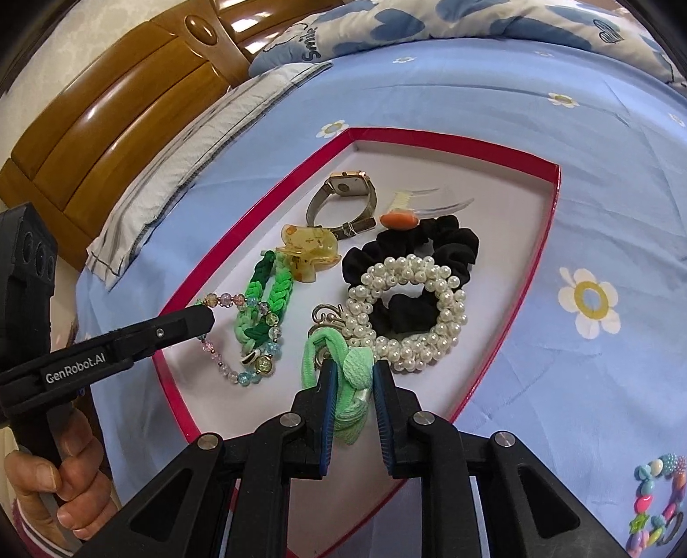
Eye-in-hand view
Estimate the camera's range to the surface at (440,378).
Roughly 0.121 m from the viewpoint.

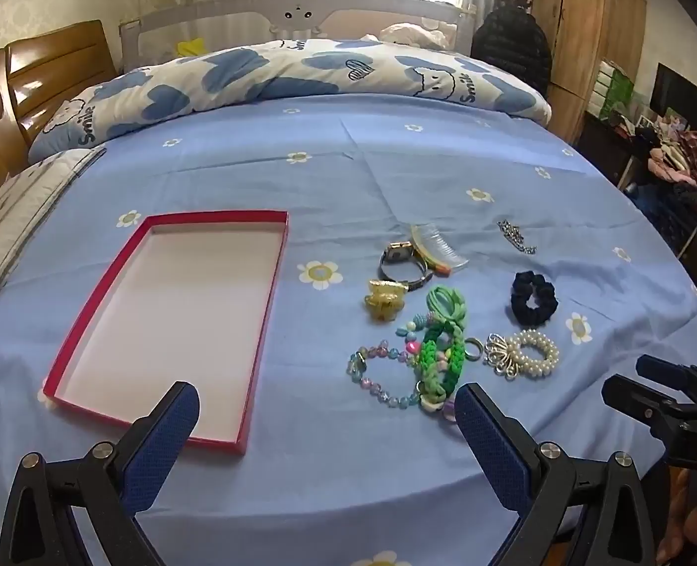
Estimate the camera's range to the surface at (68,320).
Roughly 0.254 m from the viewpoint.

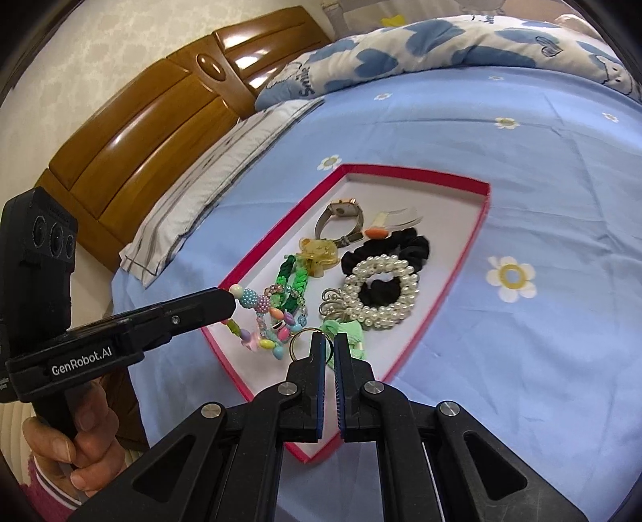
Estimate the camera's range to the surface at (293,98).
Roughly 0.742 m from the viewpoint.

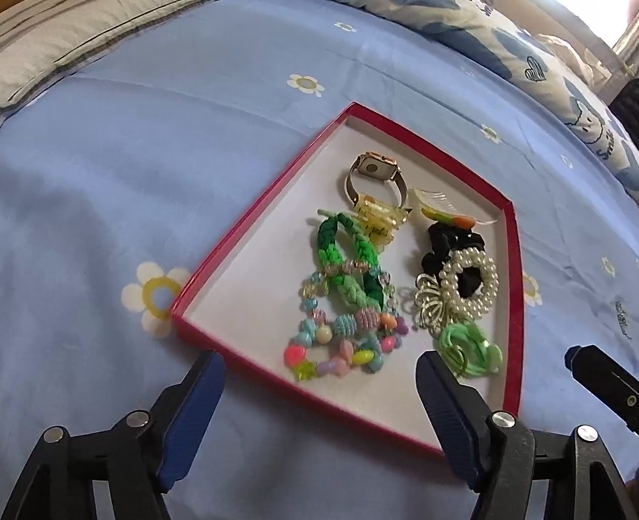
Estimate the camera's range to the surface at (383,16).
Roughly 0.652 m from the viewpoint.

